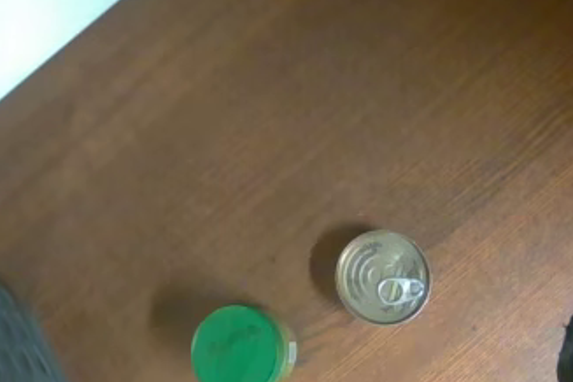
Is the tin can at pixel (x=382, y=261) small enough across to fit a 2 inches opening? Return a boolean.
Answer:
false
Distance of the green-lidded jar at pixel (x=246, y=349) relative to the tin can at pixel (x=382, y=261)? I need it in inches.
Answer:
5.1
